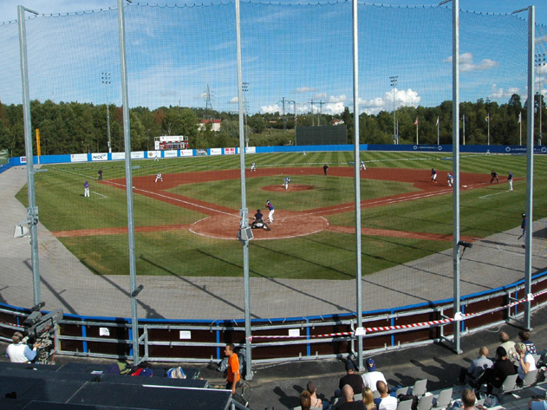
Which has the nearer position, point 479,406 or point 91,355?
point 479,406

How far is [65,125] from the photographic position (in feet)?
54.1

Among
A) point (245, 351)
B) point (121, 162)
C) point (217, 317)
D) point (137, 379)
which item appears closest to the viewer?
point (137, 379)

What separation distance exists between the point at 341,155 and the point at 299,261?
150 feet

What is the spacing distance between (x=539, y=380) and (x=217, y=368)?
6371mm

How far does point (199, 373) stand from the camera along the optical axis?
963cm

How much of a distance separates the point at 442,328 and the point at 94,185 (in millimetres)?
33406

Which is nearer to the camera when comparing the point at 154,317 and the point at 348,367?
the point at 348,367

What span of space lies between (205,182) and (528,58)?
107 feet

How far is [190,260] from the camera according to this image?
1877 centimetres

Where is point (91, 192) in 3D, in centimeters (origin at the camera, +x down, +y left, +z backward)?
(-91, 1366, -3525)

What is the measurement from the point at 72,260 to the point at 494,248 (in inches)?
686

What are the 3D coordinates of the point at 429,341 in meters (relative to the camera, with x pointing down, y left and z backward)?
(3.32, -3.81, -11.17)

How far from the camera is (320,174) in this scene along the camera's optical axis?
44.7 m

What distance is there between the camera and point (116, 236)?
76.9ft

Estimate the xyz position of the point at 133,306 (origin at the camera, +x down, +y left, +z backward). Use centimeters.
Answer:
(216, 299, -998)

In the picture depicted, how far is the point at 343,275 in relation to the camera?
16280 mm

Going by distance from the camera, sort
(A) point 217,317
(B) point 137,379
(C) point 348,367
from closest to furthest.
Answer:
1. (B) point 137,379
2. (C) point 348,367
3. (A) point 217,317

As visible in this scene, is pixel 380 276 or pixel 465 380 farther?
pixel 380 276

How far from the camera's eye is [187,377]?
8703 millimetres

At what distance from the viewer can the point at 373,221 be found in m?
24.8

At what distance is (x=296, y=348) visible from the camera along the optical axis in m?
10.5

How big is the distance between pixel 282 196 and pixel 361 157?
29673mm
